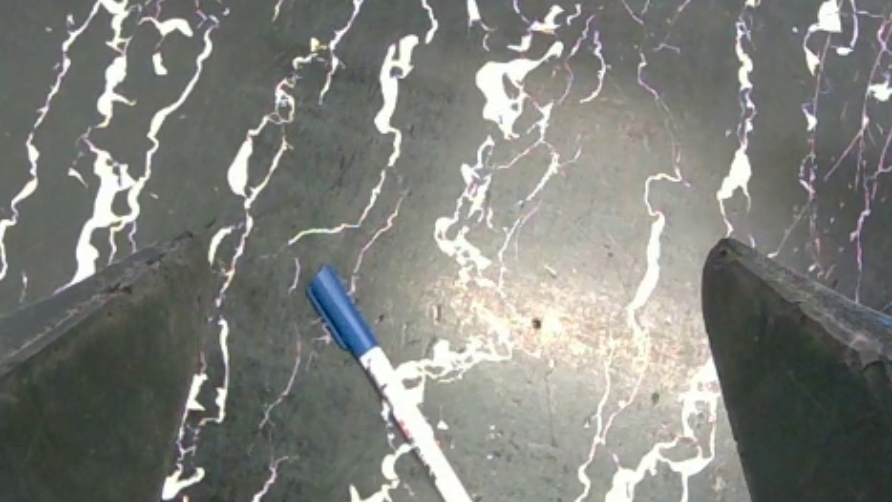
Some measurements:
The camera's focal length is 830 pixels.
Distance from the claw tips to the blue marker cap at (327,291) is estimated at 0.23m.
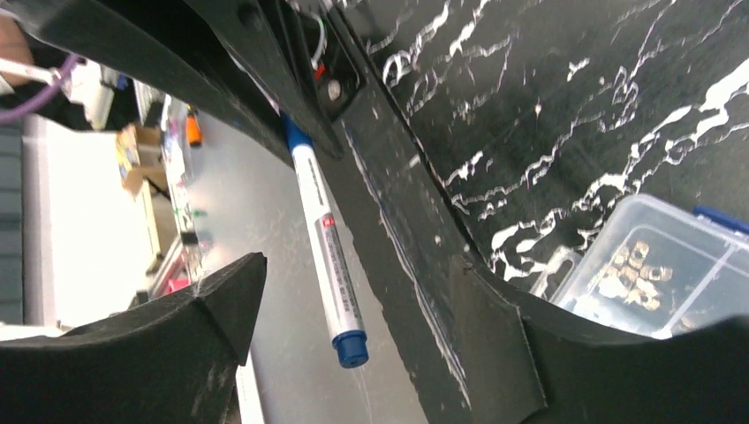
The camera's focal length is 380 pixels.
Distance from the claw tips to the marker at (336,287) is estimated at 0.03m.
